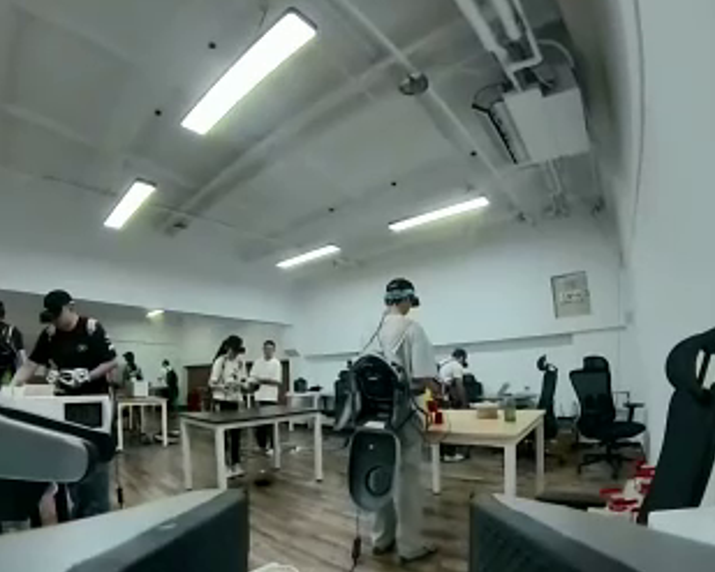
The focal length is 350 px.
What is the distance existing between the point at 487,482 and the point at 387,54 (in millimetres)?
3948

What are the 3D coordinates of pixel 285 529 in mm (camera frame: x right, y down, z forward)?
(-522, 1752, 2159)

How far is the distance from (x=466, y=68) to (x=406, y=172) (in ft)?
5.856

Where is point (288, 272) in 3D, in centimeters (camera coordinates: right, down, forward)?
(-134.4, -27.9, 673.2)

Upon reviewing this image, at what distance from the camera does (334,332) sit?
6281 mm

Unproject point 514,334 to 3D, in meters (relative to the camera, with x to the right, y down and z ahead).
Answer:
(2.113, 0.625, 4.443)

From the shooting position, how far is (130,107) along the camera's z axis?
3.048m

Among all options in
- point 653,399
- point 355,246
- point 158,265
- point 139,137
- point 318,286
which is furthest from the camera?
point 318,286

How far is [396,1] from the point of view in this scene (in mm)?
2222

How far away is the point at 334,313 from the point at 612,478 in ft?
16.091

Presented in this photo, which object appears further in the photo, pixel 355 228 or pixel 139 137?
pixel 355 228

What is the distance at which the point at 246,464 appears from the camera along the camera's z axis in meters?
3.818

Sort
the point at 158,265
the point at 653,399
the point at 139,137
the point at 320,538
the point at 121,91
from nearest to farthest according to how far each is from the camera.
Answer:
the point at 320,538 → the point at 653,399 → the point at 121,91 → the point at 139,137 → the point at 158,265

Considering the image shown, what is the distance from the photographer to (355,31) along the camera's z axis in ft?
8.139

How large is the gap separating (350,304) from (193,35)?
15.150ft

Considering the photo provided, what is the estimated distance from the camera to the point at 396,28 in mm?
2456

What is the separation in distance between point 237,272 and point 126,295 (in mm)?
1924

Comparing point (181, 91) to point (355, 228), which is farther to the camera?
point (355, 228)

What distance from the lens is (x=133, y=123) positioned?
10.707 ft

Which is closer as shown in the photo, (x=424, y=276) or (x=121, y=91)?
(x=121, y=91)

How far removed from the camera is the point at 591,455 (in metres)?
3.074

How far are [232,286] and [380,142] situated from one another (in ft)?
11.727

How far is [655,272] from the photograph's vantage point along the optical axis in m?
1.795
